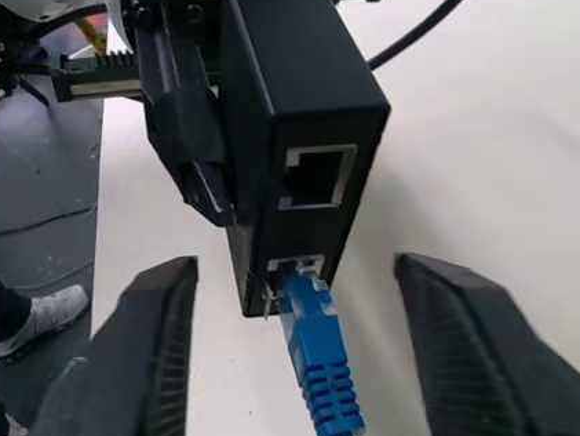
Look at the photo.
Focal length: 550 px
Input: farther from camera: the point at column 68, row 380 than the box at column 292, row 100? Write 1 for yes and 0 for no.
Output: 0
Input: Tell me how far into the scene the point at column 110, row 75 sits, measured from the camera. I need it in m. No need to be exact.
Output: 0.16 m
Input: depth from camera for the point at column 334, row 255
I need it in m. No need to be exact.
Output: 0.12 m
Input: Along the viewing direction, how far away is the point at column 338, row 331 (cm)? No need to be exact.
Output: 11 cm
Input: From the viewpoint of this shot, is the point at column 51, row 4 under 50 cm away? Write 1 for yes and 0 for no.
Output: 1
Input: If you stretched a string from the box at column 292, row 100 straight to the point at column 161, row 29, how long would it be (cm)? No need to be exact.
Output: 6 cm
